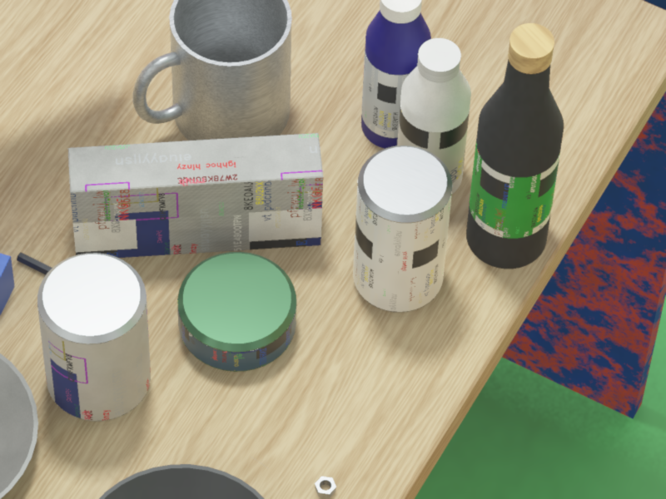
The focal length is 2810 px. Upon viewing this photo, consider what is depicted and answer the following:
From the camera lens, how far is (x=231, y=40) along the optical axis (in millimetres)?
2137

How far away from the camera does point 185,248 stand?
2056mm

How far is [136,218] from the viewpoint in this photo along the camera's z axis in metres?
2.019

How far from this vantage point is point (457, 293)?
2.049 meters

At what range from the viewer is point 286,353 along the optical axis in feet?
6.618

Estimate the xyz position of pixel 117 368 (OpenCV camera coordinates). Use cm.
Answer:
(-14.7, 8.1, 192.6)

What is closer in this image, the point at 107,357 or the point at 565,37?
the point at 107,357

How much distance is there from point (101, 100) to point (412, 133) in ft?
0.848

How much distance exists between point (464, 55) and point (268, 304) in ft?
0.976

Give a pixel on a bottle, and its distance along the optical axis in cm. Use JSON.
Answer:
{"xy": [390, 66], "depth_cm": 203.8}

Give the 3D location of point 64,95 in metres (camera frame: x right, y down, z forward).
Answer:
(-0.204, -0.118, 2.143)

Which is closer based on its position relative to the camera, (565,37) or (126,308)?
(126,308)

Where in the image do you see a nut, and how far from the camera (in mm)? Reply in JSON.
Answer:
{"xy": [325, 481], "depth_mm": 1954}

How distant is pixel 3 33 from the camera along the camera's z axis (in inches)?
85.63

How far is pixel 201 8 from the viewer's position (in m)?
2.095

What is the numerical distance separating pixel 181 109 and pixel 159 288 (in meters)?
0.143

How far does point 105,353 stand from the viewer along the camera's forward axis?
1905 millimetres

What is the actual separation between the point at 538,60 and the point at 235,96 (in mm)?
271

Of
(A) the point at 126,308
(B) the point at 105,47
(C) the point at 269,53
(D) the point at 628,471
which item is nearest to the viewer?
(A) the point at 126,308
